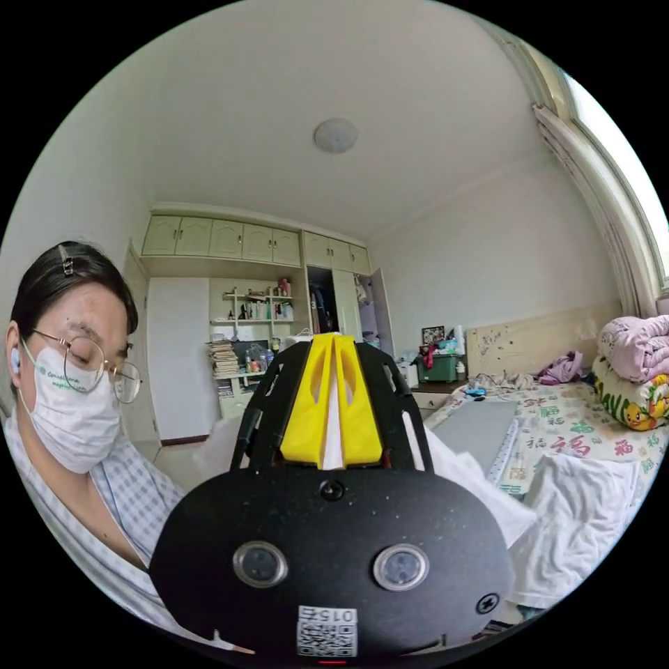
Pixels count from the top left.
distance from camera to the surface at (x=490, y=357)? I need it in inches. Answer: 86.5 inches
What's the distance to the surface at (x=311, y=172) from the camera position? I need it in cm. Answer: 217.7 centimetres
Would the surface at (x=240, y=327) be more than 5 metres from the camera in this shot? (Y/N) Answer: N
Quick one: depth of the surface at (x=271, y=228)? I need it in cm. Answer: 307.1 centimetres
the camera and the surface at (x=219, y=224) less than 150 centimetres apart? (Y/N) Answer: N
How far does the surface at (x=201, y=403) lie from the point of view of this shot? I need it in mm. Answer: 2718 millimetres
